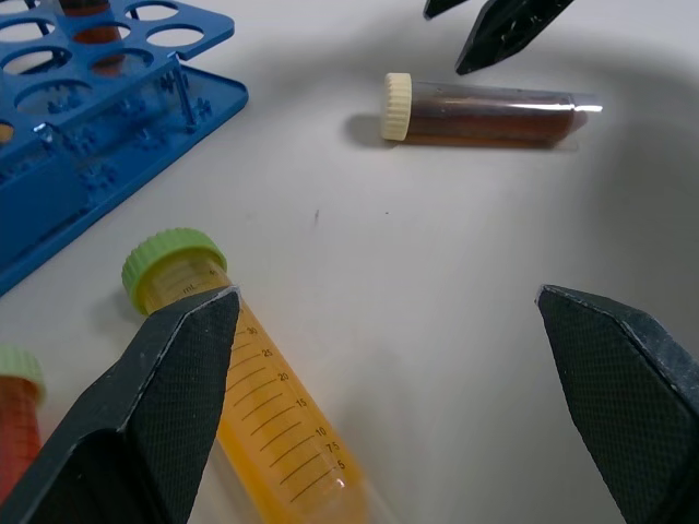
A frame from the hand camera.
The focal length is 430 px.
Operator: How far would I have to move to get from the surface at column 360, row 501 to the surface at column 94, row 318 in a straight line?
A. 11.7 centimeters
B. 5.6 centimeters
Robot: A
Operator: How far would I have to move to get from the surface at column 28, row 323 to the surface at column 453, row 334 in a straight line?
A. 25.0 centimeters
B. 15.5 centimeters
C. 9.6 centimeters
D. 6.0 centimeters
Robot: B
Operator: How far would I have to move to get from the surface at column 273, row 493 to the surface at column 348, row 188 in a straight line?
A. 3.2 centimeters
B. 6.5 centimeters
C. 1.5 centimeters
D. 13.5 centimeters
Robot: D
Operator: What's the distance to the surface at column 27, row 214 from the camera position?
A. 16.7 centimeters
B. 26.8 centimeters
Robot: A
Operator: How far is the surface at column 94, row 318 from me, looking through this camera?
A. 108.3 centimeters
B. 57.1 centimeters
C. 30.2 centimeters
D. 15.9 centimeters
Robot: D
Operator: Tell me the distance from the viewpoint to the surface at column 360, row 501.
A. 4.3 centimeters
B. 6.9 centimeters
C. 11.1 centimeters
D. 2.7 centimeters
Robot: C
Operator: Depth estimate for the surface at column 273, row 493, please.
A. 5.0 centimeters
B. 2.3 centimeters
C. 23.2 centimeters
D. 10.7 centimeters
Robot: D
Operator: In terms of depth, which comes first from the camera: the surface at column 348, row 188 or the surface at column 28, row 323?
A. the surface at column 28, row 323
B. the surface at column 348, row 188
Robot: A
